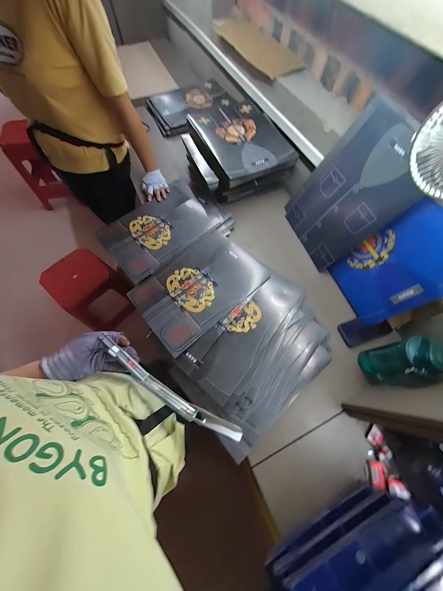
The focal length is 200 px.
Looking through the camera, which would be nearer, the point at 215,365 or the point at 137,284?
the point at 215,365

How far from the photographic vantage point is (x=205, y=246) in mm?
735

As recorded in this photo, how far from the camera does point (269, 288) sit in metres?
0.65

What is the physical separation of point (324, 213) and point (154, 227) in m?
0.61

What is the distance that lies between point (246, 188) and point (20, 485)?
0.89m

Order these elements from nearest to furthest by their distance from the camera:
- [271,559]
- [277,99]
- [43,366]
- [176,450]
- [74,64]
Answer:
[43,366] → [176,450] → [271,559] → [74,64] → [277,99]

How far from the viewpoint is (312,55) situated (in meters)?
0.77

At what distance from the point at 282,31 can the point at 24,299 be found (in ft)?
8.47

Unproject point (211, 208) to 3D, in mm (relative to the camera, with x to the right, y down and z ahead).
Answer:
(-40, -353, 812)

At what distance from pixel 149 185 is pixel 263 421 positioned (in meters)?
0.96

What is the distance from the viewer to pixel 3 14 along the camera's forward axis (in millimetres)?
544

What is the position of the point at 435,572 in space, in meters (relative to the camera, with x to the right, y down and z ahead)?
(0.383, 0.495, 0.358)

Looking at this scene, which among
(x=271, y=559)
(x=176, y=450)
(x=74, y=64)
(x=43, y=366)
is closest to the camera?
(x=43, y=366)

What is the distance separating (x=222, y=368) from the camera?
0.54 m

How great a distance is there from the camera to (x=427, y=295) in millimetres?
532

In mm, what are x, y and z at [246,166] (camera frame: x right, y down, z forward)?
(93, -481, 748)

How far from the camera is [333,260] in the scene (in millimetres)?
710

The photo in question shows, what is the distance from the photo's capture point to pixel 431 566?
0.36m

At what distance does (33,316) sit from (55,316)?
0.539 ft

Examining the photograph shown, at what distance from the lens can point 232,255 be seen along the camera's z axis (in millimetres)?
688

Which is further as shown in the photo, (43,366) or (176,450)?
(176,450)

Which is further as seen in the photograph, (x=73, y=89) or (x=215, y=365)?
(x=73, y=89)

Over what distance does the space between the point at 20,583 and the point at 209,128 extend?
1110mm
